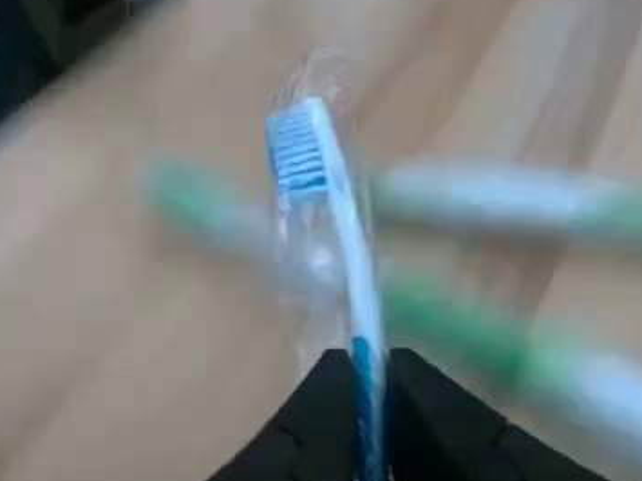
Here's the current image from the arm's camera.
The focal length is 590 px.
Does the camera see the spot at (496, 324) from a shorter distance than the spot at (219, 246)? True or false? True.
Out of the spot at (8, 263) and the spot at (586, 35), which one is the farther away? spot at (586, 35)
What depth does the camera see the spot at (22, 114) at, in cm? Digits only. 20.8
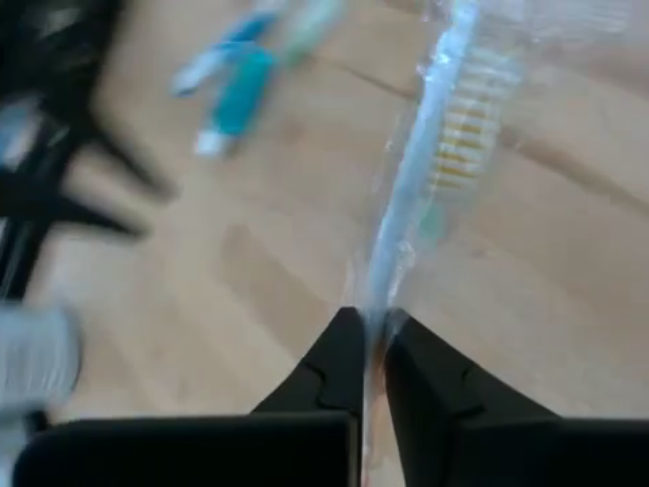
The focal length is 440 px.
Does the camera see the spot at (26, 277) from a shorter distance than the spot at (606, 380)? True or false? False.
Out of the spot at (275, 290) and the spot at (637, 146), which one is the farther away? spot at (275, 290)
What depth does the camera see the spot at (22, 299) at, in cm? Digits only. 55.9
